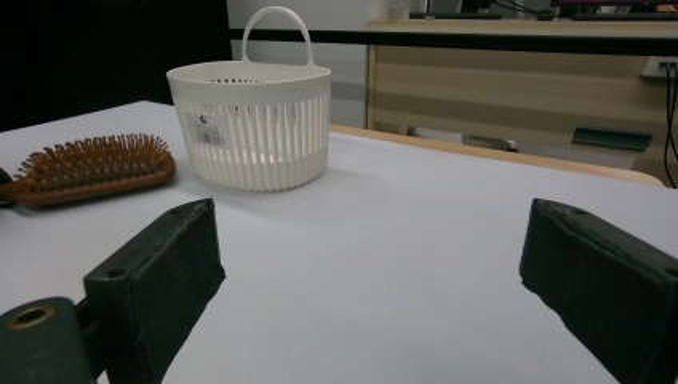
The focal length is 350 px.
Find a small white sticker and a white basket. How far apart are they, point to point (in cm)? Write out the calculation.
Small white sticker: pixel (208, 128), depth ≈ 30.0 cm
White basket: pixel (253, 106), depth ≈ 28.3 cm
Gap in the image plane ≈ 4.6 cm
Depth gap = 30.0 - 28.3 = 1.7 cm
Total distance = √(gap in the image plane² + depth gap²) = √(4.6² + 1.7²) = 4.9 cm
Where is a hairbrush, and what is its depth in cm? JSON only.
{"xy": [88, 168], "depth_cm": 30.8}
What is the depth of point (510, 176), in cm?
35.6
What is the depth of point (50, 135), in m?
0.480
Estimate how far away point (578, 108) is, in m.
1.206
